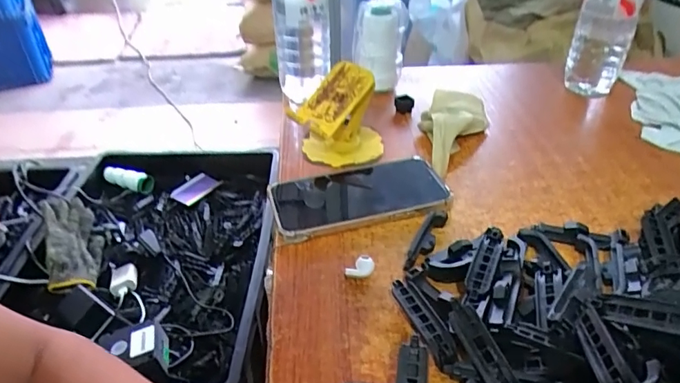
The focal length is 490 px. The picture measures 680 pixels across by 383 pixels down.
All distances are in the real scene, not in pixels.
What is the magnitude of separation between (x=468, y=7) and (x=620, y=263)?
63.6 centimetres

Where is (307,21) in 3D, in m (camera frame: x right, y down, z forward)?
(-0.039, -0.206, 0.592)

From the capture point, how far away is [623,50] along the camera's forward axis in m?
0.630

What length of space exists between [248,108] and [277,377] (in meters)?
1.694

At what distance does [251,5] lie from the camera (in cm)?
208.1

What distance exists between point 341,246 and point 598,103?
1.516ft

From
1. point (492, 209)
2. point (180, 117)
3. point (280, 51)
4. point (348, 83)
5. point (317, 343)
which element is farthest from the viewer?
point (180, 117)

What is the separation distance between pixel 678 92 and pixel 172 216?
886mm

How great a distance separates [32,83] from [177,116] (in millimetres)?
827

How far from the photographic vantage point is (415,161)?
50.5 cm

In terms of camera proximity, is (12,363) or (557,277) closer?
(12,363)

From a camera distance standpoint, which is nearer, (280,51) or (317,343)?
(317,343)

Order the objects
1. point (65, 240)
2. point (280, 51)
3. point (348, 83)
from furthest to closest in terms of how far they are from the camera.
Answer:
point (65, 240) → point (280, 51) → point (348, 83)

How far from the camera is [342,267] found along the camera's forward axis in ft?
1.335

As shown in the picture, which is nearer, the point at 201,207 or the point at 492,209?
the point at 492,209

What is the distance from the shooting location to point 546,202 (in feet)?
1.574

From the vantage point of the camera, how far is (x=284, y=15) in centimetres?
58.8

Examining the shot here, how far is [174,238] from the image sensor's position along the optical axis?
95.3cm

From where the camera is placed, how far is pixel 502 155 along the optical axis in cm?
54.7

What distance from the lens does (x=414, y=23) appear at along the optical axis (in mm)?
1195

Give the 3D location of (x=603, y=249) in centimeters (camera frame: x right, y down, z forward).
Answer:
(22.7, 5.0, 41.8)

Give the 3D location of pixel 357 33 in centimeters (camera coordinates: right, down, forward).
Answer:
(2.3, -20.4, 62.9)

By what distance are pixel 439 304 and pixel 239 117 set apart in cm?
164.9
